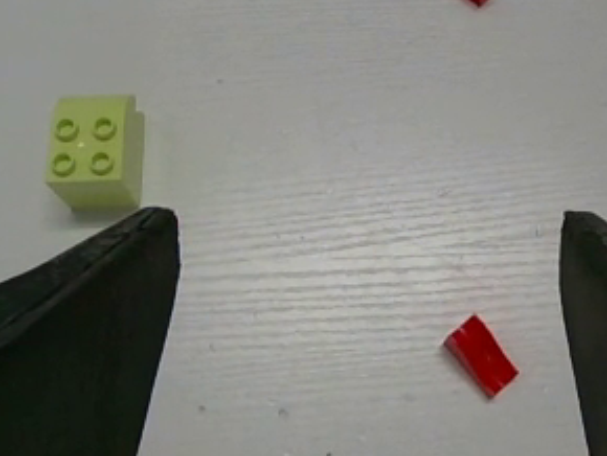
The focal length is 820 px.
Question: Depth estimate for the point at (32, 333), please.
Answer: roughly 98 mm

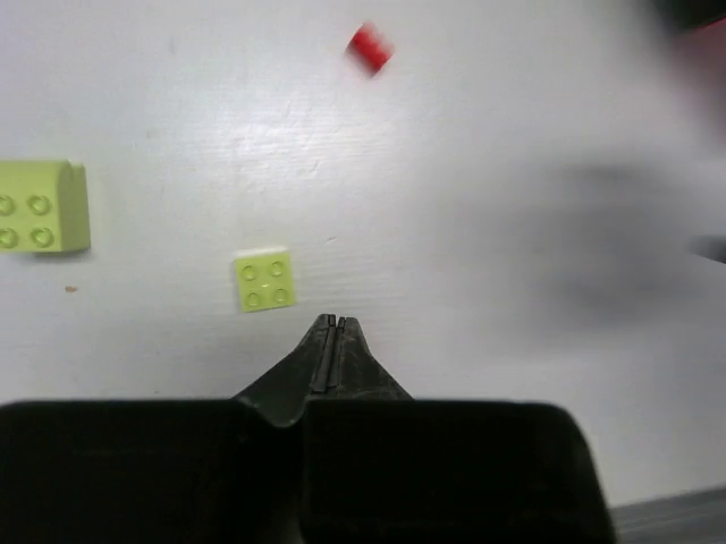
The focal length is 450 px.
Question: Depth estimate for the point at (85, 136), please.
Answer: roughly 250 mm

